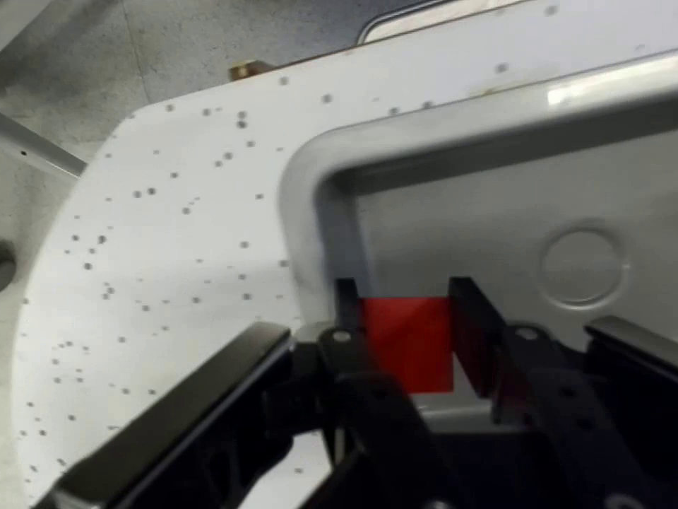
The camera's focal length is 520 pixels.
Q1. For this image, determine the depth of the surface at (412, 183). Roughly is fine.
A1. Roughly 258 mm.

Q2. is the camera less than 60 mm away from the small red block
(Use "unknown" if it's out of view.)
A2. Nope.

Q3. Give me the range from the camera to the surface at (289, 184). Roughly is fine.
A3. Roughly 190 mm.

